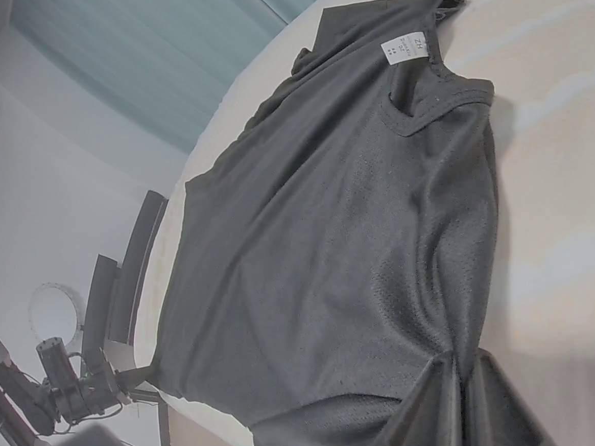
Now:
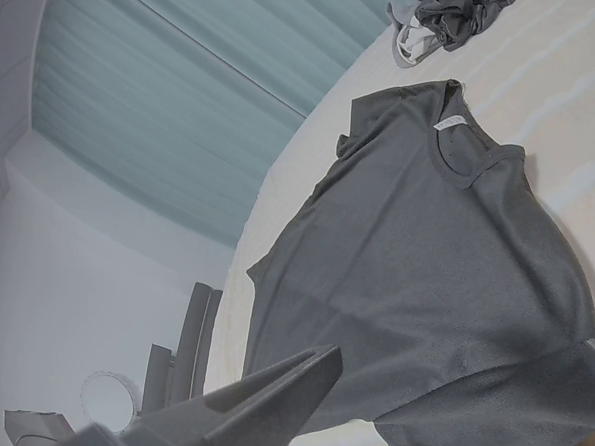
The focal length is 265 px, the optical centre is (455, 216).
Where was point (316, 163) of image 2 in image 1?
[275, 77]
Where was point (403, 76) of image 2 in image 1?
out of view
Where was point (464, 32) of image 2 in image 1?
out of view
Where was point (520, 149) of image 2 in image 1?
moved
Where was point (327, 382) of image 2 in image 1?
on the gripper
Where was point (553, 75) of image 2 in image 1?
out of view
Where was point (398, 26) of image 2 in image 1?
out of view
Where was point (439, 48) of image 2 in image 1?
out of view
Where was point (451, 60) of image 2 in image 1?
out of view
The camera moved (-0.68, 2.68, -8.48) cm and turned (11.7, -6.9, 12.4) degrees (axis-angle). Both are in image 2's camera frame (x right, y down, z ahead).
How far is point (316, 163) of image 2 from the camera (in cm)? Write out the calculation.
Match in image 1: (275, 77)
Lens distortion: too large to triangulate
Estimated depth ≈ 61.2 cm
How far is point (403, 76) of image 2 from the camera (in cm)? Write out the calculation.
Match in image 1: out of view, so can't triangulate
Estimated depth ≈ 48.4 cm
